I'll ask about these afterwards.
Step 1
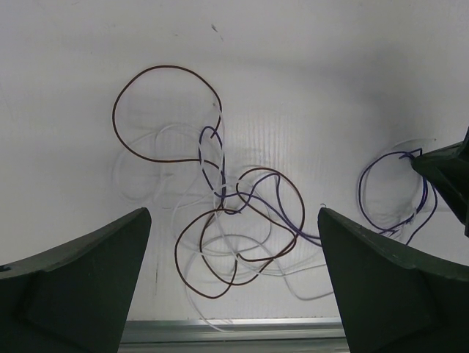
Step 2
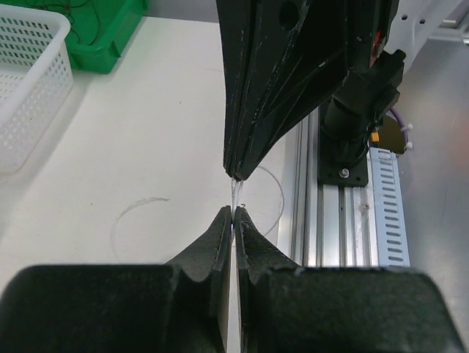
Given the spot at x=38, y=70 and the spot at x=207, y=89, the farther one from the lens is the spot at x=207, y=89.
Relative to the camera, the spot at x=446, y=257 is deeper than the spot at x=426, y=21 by 6 centimetres.
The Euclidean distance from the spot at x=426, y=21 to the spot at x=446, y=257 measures 28 centimetres.
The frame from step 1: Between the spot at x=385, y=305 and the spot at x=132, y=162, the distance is 23 centimetres.
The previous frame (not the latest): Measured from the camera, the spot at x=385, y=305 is 8 centimetres away.
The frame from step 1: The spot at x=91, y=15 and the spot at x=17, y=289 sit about 25 centimetres from each other.
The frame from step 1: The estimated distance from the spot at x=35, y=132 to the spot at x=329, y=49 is 27 centimetres.
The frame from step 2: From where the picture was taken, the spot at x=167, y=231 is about 38 centimetres away.
